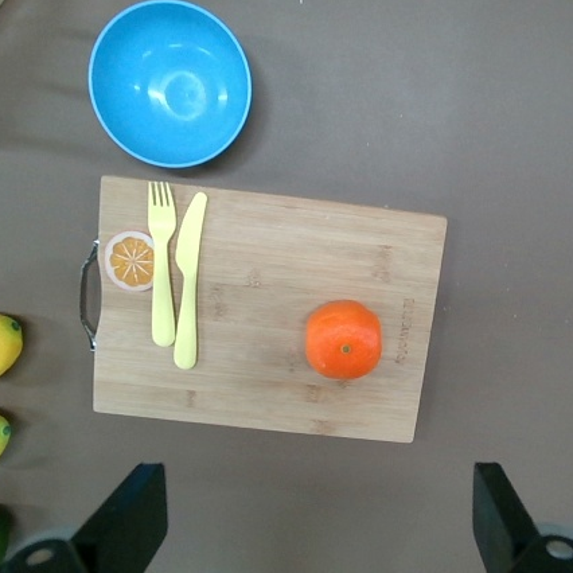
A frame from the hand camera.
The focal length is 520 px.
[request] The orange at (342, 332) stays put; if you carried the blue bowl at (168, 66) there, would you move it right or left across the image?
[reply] Right.
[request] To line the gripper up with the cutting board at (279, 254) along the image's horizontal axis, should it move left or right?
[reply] Left.
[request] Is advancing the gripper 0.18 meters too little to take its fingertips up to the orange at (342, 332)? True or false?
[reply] True.
